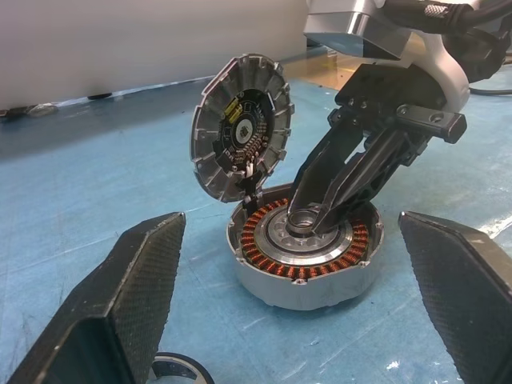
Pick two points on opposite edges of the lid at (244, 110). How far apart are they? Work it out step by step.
Real size ≈ 9.0 cm
Edges: (226, 201), (256, 54)
Size in pixels = √((256 − 226)² + (201 − 54)²) = 150 px
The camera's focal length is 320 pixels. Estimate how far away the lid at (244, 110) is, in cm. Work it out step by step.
Depth = focal length × real size ÷ size in pixels = 320 × 9.0 ÷ 150 = 19.2 cm
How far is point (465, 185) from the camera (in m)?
0.26
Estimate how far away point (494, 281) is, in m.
0.06
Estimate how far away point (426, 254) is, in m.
0.09
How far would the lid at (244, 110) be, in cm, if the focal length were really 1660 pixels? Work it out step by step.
Depth = focal length × real size ÷ size in pixels = 1660 × 9.0 ÷ 150 = 99.6 cm
